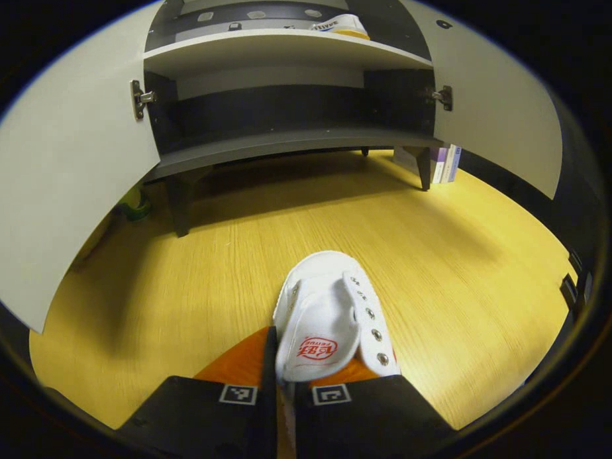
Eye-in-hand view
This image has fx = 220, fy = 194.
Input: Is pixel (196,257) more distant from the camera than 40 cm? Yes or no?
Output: No.
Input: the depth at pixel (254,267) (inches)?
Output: About 9.4 in.
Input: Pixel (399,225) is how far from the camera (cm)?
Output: Pixel (399,225) sits about 30.1 cm away.
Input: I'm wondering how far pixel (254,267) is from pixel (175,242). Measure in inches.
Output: Best guess: 5.5 in.
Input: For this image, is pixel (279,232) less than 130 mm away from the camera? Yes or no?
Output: No.
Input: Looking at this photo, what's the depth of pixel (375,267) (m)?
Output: 0.237 m or so.
